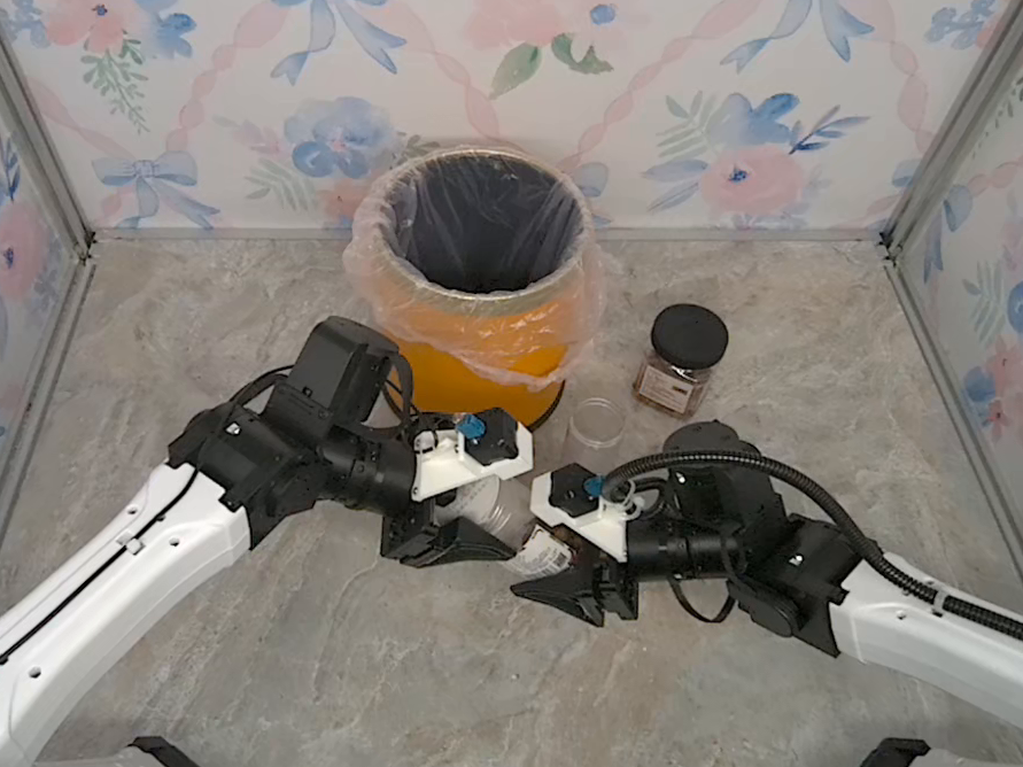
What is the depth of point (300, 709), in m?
0.83
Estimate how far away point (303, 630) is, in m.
0.88
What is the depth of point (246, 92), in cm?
109.6
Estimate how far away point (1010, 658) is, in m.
0.49
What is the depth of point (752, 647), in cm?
87.3
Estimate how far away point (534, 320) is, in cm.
83.9
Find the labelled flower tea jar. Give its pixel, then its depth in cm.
(689, 335), 99.2 cm
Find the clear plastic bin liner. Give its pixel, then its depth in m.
(448, 249), 1.029 m
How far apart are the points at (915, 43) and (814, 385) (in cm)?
43.2
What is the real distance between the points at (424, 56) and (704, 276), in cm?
48.8
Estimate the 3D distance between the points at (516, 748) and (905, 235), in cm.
91.0
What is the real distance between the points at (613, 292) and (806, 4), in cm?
41.9
